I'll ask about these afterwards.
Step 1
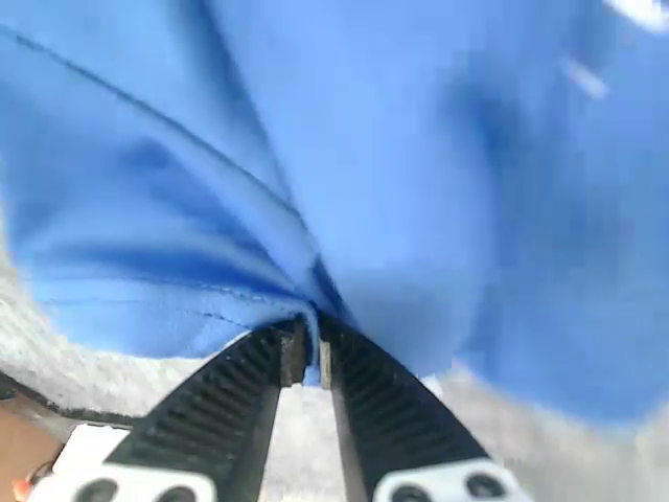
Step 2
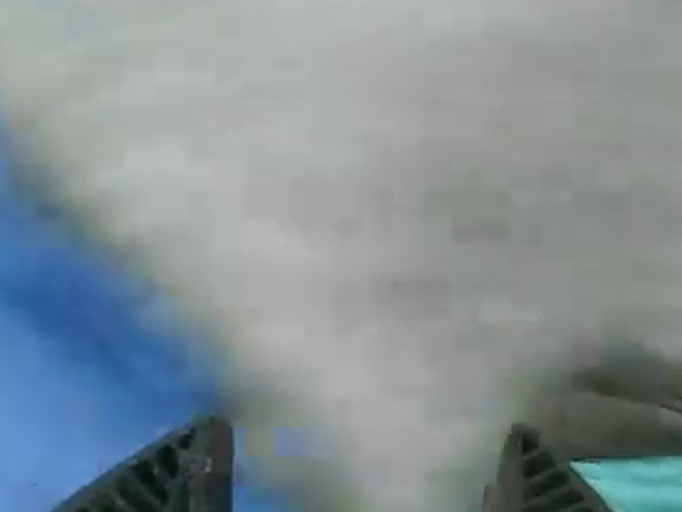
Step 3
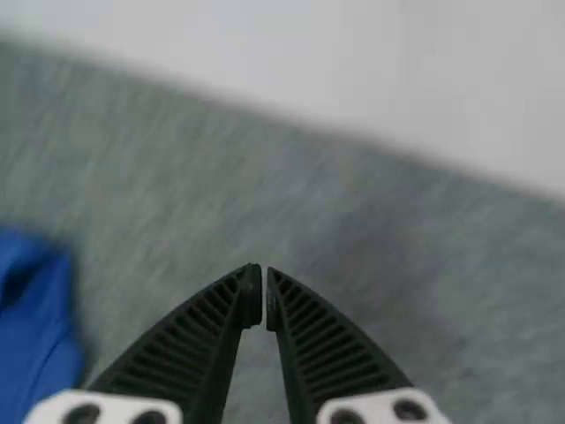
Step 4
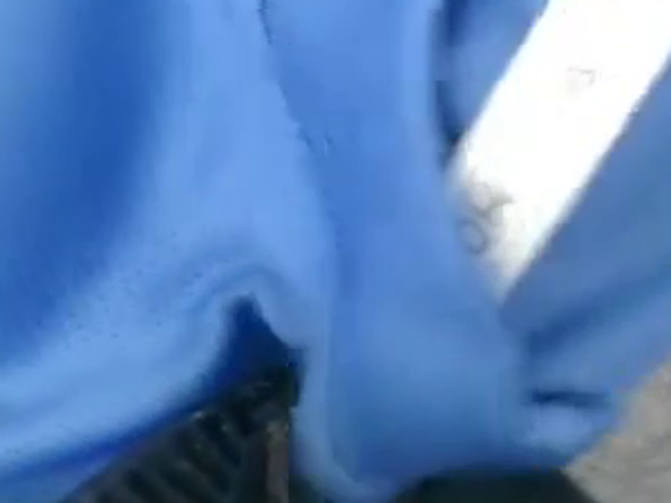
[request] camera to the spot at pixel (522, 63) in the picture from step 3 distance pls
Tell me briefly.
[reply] Depth: 27.3 centimetres.
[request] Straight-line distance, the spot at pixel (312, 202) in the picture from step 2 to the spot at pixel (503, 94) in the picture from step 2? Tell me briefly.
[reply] 5.2 centimetres or so.
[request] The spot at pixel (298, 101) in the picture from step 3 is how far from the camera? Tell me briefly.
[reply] Estimated at 32.1 centimetres.
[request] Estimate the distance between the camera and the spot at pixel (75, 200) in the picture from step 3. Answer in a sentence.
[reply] The camera is 25.0 centimetres from the spot at pixel (75, 200) in the picture from step 3.
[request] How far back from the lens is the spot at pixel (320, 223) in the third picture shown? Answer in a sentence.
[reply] The camera is 28.0 centimetres from the spot at pixel (320, 223) in the third picture shown.
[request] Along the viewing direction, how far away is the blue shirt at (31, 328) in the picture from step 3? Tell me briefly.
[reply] Roughly 21.9 centimetres from the viewpoint.
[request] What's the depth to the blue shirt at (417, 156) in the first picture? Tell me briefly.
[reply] 10.6 centimetres or so.
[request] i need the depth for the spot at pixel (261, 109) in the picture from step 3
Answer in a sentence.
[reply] The spot at pixel (261, 109) in the picture from step 3 sits about 31.1 centimetres away.
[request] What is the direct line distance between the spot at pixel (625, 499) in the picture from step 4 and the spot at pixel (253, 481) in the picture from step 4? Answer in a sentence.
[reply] I get 4.6 centimetres.
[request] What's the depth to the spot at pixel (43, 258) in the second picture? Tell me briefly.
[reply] 19.4 centimetres from the camera.
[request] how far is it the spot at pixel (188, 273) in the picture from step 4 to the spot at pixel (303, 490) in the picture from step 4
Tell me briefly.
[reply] Somewhere around 3.0 centimetres.
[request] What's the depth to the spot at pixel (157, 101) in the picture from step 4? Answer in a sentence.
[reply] The depth is 12.0 centimetres.
